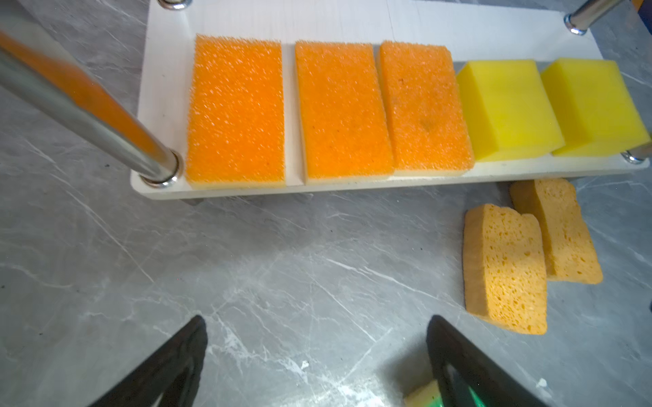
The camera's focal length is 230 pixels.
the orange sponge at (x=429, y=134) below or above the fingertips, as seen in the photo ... above
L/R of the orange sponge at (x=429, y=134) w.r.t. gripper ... right
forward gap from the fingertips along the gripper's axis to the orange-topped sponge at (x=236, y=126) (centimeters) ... 11.2
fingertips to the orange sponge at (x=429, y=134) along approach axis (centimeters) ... 12.9
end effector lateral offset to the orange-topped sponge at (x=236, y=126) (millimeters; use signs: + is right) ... -57
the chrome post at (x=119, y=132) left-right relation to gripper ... left
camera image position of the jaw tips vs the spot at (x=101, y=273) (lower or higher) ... lower
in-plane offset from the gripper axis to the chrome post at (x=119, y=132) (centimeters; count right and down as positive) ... [-10.2, -6.4]
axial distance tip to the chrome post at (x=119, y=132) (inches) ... 2.4
